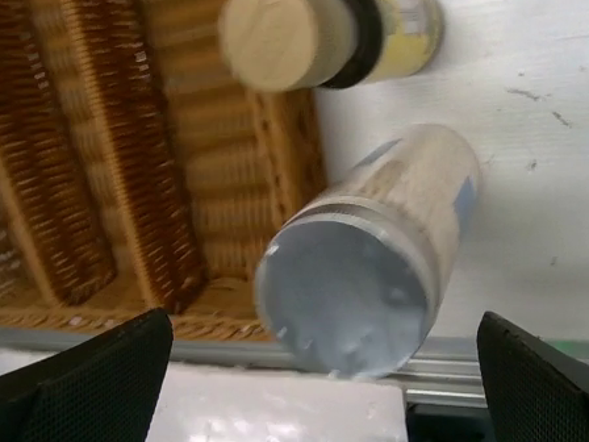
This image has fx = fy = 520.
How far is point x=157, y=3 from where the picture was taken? Approximately 30.8 centimetres
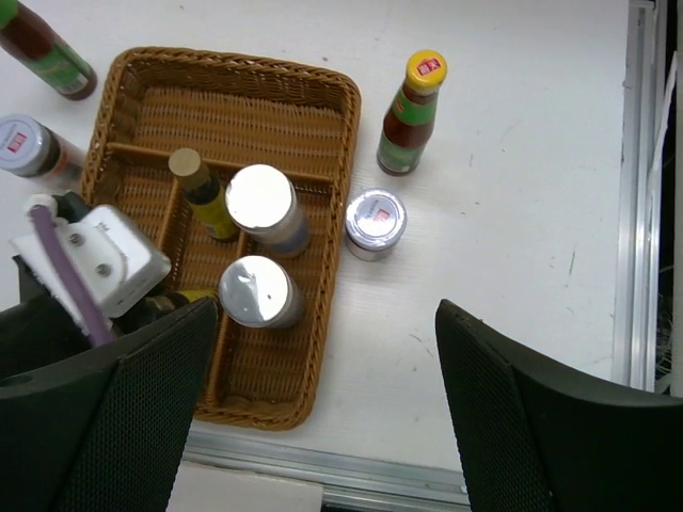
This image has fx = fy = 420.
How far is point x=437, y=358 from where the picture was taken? Approximately 48.7 centimetres
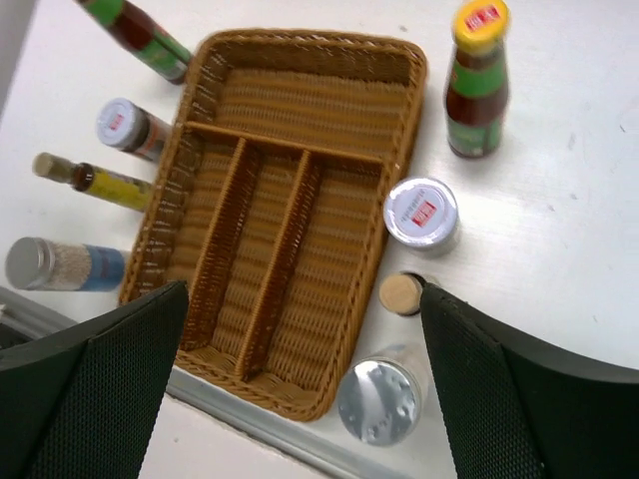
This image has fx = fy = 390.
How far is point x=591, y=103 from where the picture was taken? Approximately 37.9 centimetres
